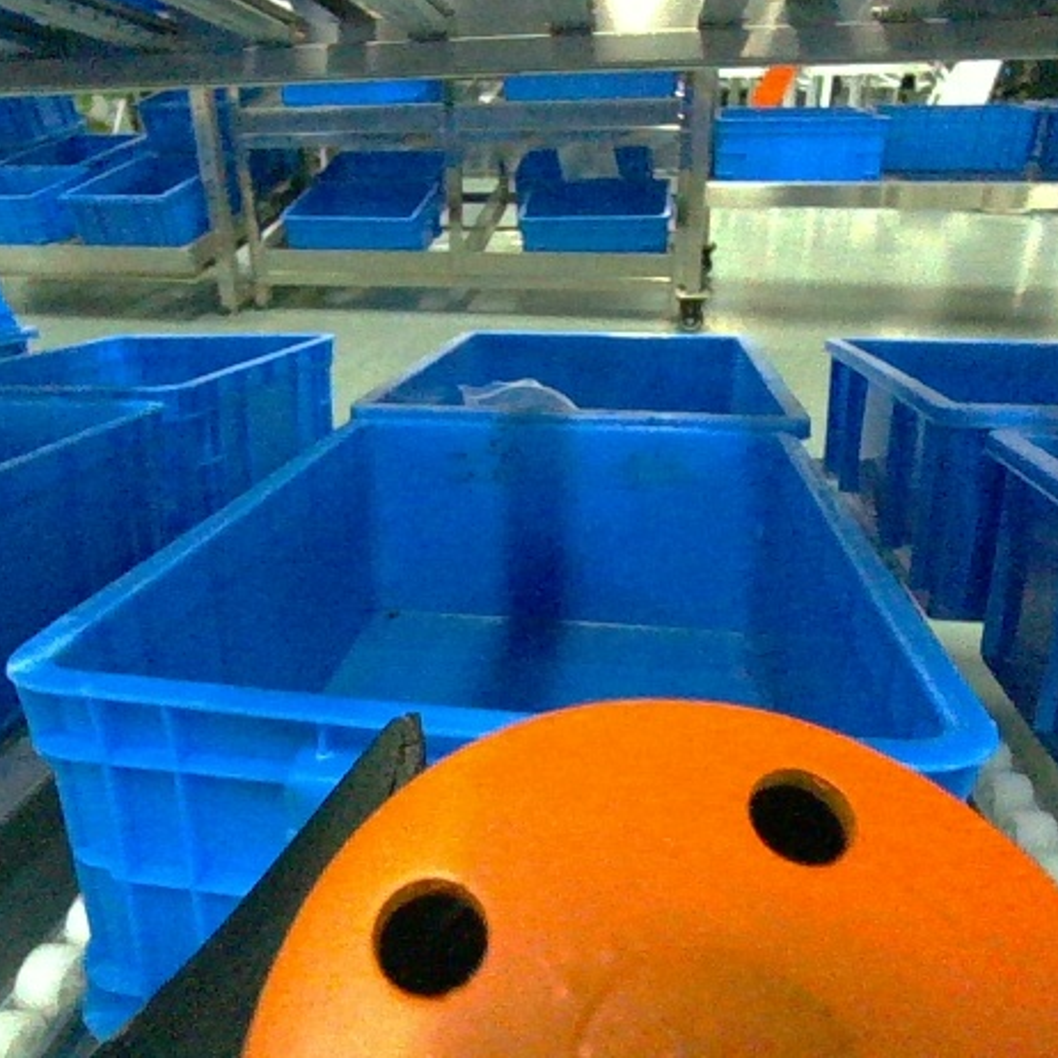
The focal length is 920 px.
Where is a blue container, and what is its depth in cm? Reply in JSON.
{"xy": [688, 381], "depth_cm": 107.9}
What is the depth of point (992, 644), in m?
0.646
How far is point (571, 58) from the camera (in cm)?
93.1
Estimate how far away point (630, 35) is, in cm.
91.5
